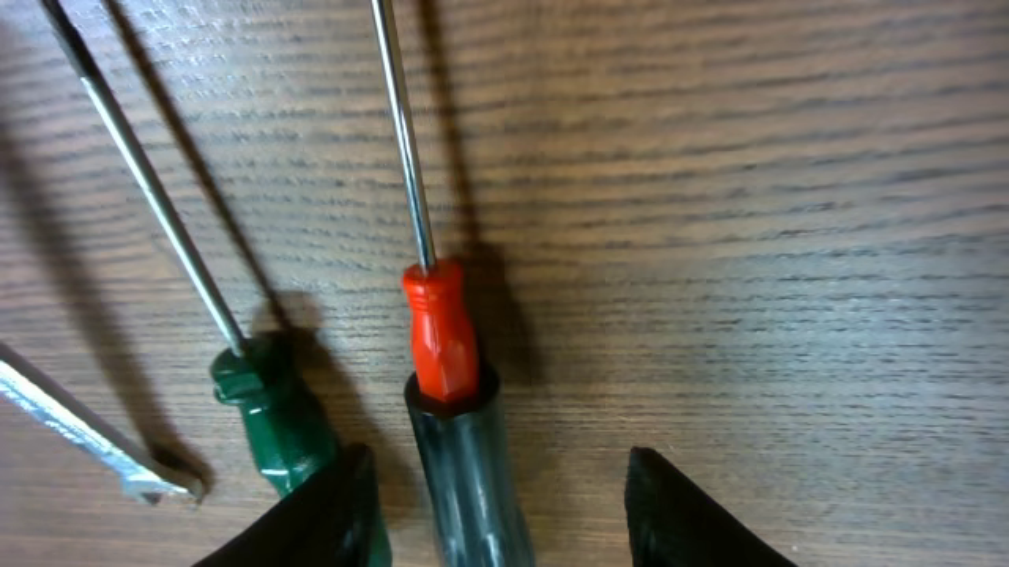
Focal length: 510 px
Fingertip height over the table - 2 cm
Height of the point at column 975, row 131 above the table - 0 cm
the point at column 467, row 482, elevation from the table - 2 cm
